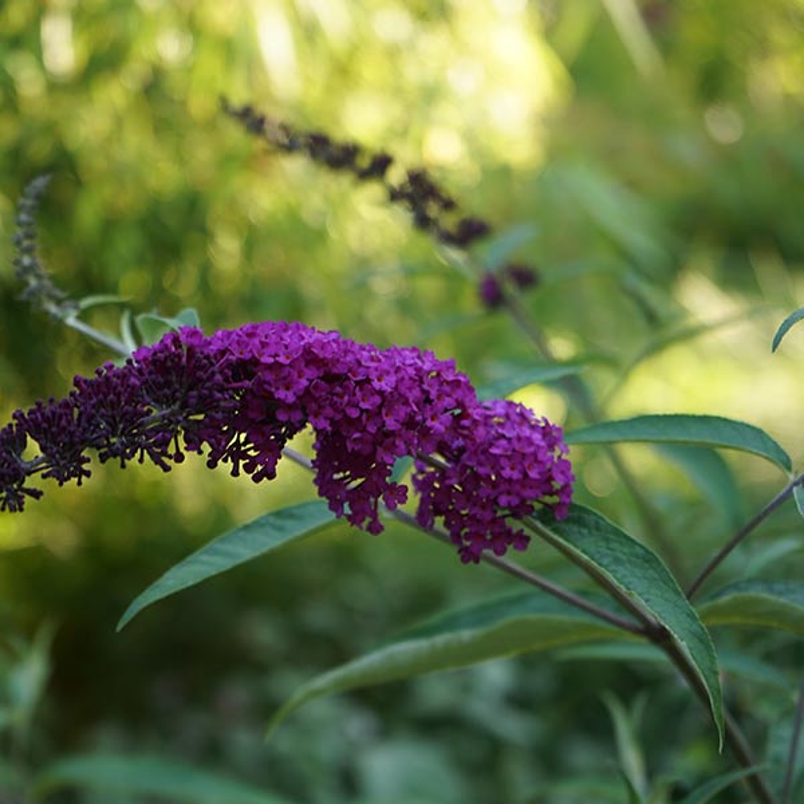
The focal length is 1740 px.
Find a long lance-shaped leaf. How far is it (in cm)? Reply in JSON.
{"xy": [461, 643], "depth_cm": 47.2}
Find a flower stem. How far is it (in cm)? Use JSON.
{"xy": [500, 562], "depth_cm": 43.2}
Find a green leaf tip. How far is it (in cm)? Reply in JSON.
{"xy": [643, 592], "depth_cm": 39.3}
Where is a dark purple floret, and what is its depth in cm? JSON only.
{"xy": [256, 429], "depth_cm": 40.9}
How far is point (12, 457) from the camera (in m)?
0.403
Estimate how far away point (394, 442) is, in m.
0.400
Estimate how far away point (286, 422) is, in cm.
40.4
